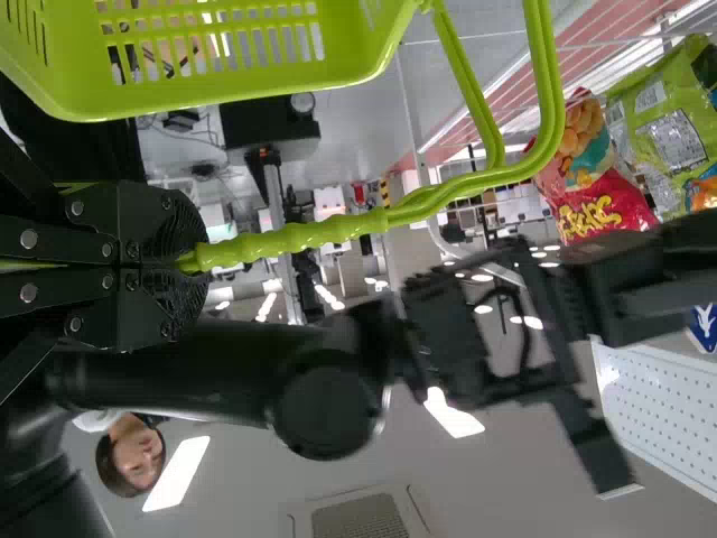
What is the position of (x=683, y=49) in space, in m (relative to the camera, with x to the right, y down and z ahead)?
(0.293, -0.193, 0.391)

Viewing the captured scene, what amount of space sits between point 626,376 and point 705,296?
18.46 inches

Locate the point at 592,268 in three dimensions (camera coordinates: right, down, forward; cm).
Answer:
(13.5, 0.2, 25.2)

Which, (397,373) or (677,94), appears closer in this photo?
(397,373)

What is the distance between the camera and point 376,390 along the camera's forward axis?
0.909 ft

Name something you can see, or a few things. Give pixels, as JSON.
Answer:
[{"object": "bright panel", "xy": [178, 473]}, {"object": "pale ceiling", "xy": [247, 504]}, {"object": "vent", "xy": [359, 518]}]

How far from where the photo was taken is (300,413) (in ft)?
0.90

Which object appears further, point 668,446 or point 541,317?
point 668,446

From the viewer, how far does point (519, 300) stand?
0.28 metres

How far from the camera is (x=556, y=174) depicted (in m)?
0.61

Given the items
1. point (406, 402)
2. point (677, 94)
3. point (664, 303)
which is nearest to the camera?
point (664, 303)

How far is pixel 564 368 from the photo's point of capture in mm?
274

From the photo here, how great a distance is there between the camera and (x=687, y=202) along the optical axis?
453 mm

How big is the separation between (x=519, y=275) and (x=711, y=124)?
0.921 ft

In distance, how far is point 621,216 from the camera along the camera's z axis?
55.8cm

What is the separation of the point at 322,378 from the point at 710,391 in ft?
1.60

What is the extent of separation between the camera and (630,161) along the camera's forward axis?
19.99 inches

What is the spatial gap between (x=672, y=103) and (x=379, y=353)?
37.4 cm
